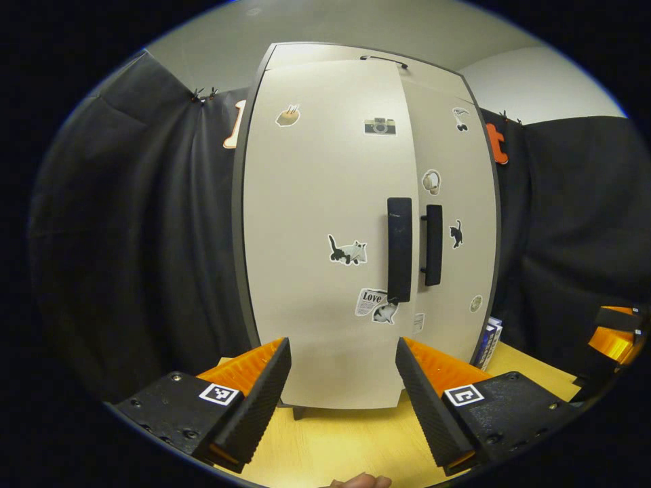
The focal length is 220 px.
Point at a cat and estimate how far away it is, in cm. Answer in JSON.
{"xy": [347, 249], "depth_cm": 25.1}
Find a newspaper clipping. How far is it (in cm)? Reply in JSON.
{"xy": [373, 303], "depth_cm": 26.0}
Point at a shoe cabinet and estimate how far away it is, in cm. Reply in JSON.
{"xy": [366, 224], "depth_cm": 24.9}
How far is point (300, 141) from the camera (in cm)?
23.5
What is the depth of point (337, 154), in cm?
23.7
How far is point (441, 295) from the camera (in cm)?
35.1
